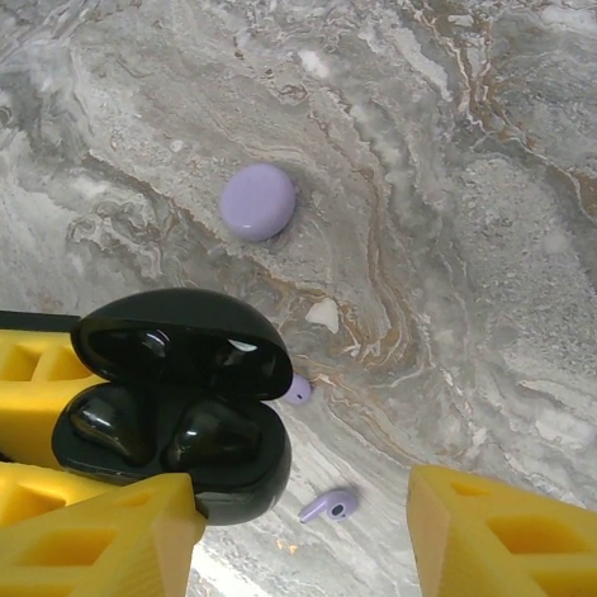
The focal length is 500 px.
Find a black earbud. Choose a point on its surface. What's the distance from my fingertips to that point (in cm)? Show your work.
Where the fingertips would meet: pixel (300, 492), depth ≈ 9.3 cm
Black earbud: pixel (110, 415), depth ≈ 9.7 cm
Forward = object depth - fingertip depth = 9.7 - 9.3 = 0.4 cm
Right of the fingertips ≈ -3.7 cm
Down from the fingertips ≈ -1.4 cm
Distance = √(forward² + right² + down²) = √(0.4² + (-3.7)² + (-1.4)²) = 4.0 cm
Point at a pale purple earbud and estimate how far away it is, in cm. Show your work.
Pixel: (339, 503)
Opposite edges: (305, 507), (358, 503)
Size in the image = √((358 - 305)² + (507 - 503)²) = 53 px
Real size ≈ 2.8 cm
Depth = focal length · real size / size in the image = 500 · 2.8 / 53 = 26.4 cm
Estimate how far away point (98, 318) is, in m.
0.099
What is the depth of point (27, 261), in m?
0.392
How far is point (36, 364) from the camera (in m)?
0.121
